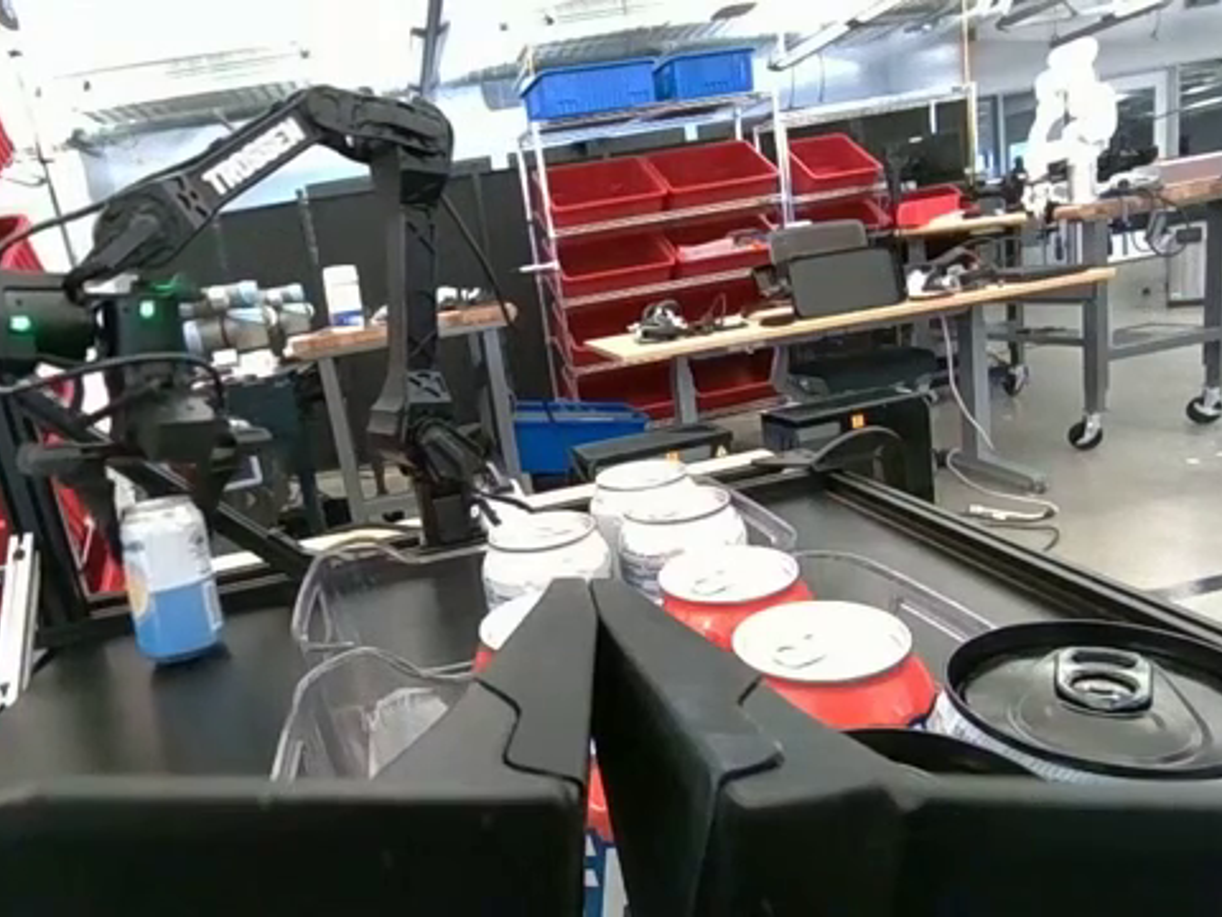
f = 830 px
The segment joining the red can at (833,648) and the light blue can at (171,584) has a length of 0.519 m.
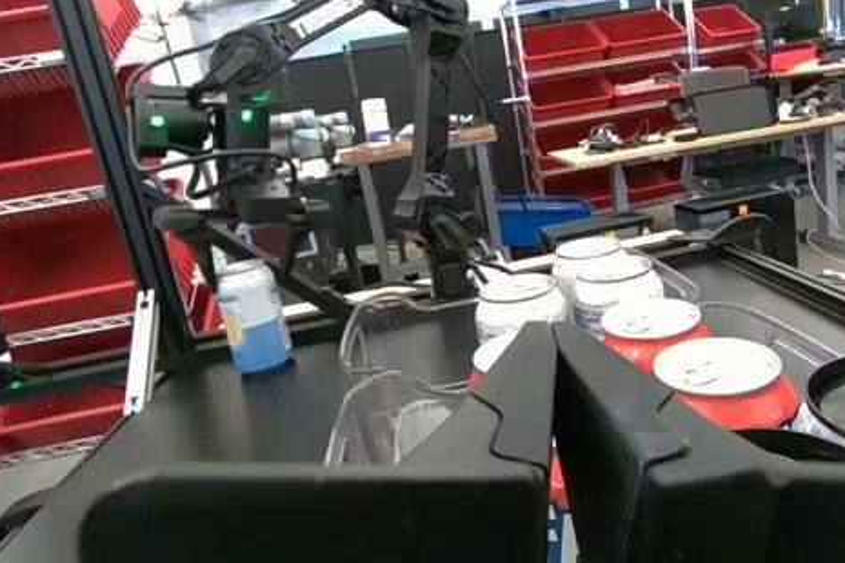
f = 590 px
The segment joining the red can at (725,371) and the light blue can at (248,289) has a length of 0.528 m.
